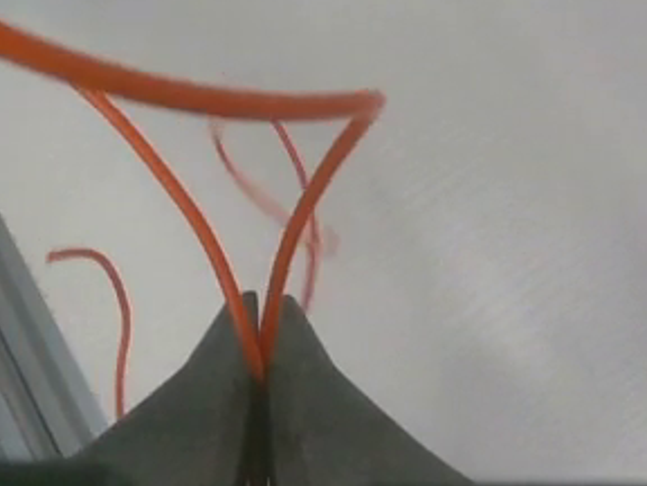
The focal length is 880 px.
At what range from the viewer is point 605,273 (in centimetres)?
31.9

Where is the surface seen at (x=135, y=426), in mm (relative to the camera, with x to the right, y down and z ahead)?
(-20, 19, 91)

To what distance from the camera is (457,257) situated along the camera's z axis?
1.094 ft

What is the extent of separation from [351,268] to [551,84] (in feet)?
0.34

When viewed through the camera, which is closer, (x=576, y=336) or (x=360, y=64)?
(x=576, y=336)

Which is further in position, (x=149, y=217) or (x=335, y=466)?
(x=149, y=217)

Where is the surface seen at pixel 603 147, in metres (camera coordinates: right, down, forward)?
(0.101, -0.035, 0.326)

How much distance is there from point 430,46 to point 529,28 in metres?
0.04

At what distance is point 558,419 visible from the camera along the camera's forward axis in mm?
316

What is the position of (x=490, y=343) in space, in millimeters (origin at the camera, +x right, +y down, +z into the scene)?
(61, 36, 326)

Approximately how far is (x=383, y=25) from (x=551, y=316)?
0.434 feet

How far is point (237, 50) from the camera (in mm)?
372

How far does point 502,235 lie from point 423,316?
42mm

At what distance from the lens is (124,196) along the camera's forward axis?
37.5 centimetres

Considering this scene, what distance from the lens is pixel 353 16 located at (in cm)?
36.0

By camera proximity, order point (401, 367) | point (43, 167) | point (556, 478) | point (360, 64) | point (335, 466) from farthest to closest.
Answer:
1. point (43, 167)
2. point (360, 64)
3. point (401, 367)
4. point (556, 478)
5. point (335, 466)

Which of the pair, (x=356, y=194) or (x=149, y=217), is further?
(x=149, y=217)

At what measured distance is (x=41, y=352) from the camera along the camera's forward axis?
14.78 inches

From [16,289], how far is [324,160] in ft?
0.50

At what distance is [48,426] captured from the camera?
369 mm

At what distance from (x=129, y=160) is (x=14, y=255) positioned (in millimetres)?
69

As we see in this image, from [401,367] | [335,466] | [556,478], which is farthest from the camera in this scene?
[401,367]

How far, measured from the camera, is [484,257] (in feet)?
1.09
